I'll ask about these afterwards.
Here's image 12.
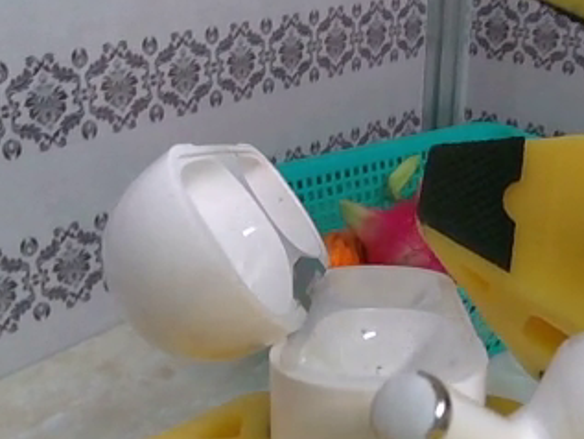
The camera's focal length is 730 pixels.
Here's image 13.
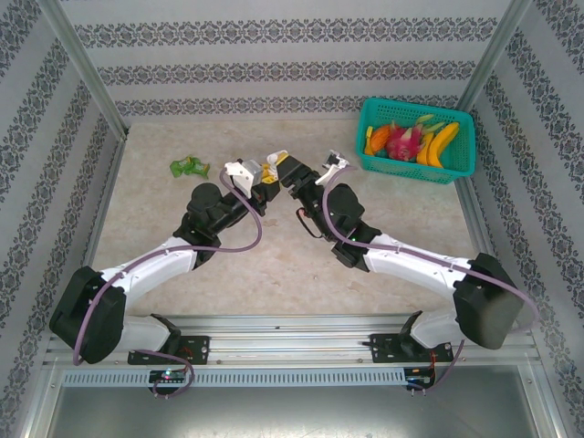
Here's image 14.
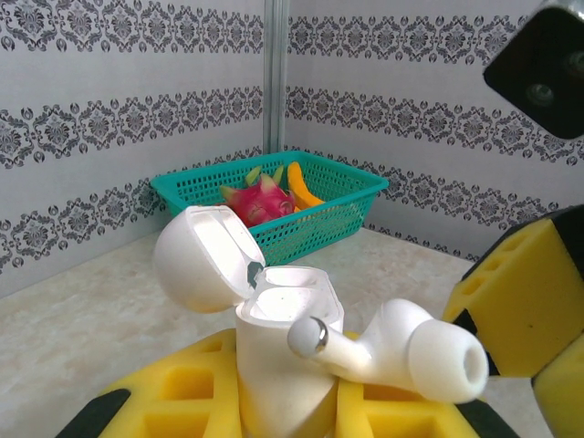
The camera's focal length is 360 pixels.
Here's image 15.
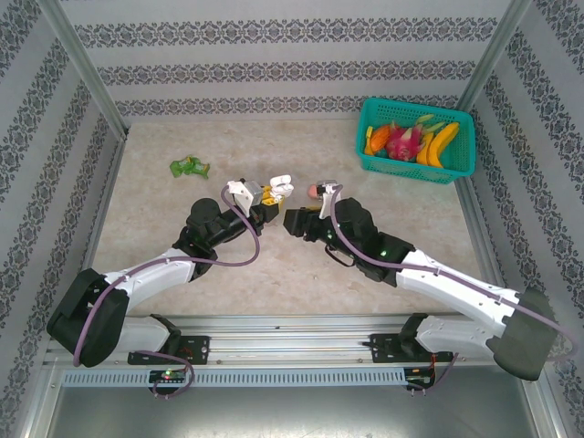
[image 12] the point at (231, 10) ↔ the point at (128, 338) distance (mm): 288
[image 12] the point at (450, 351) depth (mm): 72
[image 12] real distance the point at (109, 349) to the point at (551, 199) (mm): 546
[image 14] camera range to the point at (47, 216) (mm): 498
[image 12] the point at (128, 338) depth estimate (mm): 622
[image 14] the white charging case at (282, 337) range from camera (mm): 62
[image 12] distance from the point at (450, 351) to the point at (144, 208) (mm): 33
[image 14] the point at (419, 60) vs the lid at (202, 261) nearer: lid at (202, 261)
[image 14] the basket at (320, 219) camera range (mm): 560
